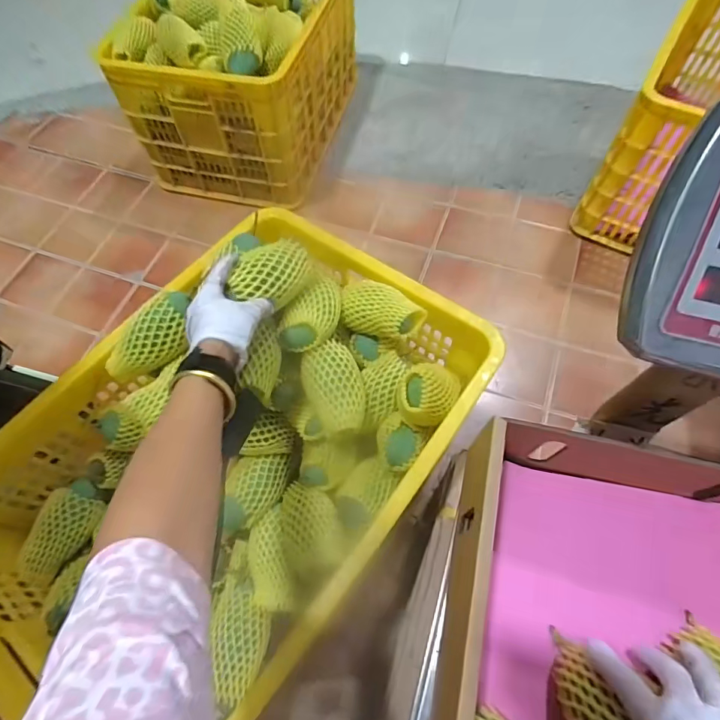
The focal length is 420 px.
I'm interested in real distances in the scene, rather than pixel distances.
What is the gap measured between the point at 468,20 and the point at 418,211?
1.28 metres

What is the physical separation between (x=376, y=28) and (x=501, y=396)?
1796mm

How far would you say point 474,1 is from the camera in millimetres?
1734

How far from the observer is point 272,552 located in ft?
1.72

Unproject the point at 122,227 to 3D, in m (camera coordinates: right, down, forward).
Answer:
(-0.594, -0.327, 1.043)

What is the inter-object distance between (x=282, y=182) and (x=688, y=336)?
0.91m

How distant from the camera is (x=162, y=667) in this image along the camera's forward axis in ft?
0.58

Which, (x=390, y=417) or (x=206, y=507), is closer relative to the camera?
(x=206, y=507)

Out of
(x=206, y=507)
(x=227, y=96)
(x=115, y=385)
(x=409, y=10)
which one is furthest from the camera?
(x=409, y=10)

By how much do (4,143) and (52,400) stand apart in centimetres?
110.0

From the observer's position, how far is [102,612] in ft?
0.62

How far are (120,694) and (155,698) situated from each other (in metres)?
0.01

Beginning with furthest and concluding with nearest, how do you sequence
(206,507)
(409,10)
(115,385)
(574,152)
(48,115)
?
(409,10) > (48,115) > (574,152) > (115,385) > (206,507)

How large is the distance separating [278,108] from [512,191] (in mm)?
574

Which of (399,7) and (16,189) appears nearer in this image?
(16,189)

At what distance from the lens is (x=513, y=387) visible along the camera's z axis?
854 millimetres

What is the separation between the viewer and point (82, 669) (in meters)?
0.17

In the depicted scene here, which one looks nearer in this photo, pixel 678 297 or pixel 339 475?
pixel 678 297

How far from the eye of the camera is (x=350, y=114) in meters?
1.19

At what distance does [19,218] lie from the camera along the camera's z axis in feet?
3.82

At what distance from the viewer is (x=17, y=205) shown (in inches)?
45.01

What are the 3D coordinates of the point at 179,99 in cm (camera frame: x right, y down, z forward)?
(-36.7, -52.3, 86.0)

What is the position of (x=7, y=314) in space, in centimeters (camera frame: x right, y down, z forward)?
(-83.1, -10.4, 96.2)
